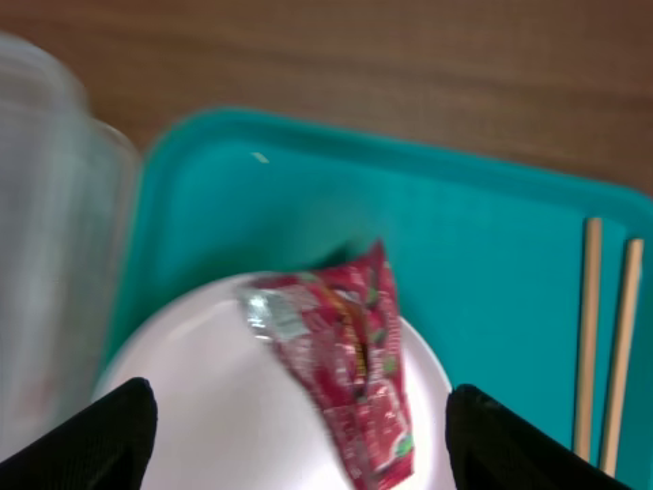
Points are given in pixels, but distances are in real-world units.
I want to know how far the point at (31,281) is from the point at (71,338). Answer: 1.4 inches
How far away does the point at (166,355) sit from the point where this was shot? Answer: 8.7 inches
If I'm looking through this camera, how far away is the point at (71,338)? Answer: 8.8 inches
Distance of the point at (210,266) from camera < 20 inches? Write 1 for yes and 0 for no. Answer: 1
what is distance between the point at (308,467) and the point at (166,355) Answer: 3.8 inches
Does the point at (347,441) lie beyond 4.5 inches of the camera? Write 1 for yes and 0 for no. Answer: 1
